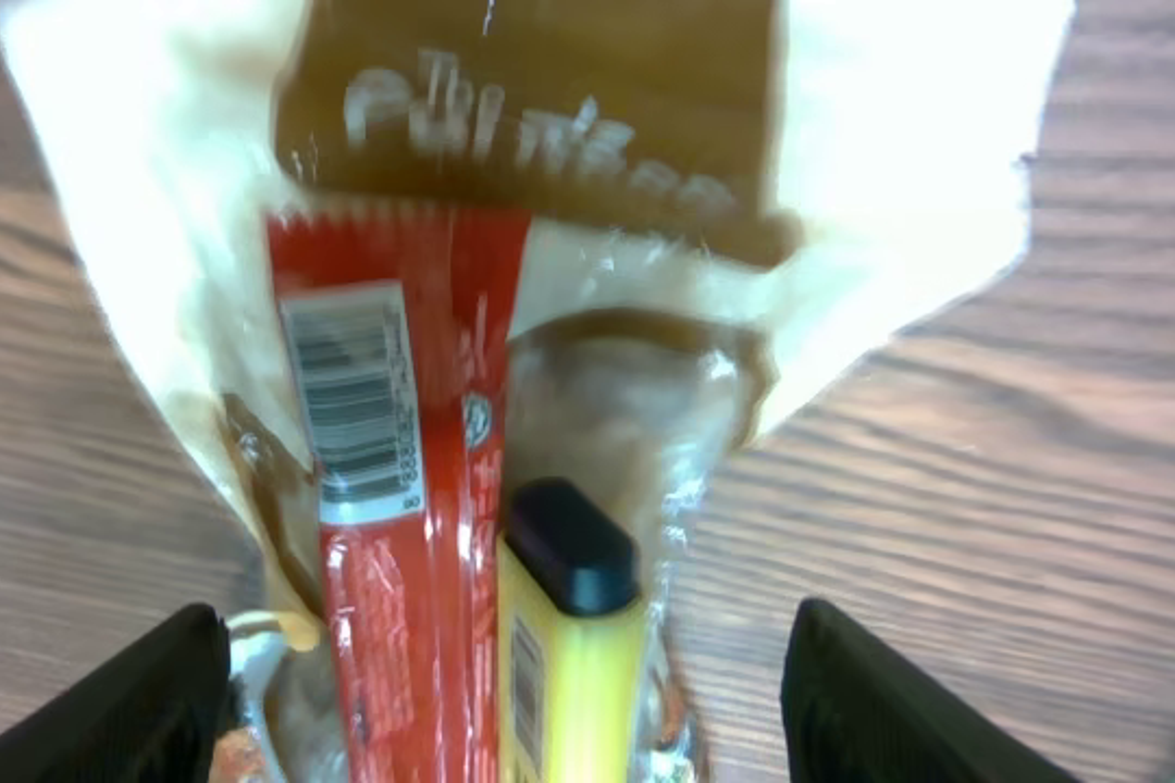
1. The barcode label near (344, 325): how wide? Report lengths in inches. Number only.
0.6
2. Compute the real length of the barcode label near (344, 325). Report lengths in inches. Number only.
1.3
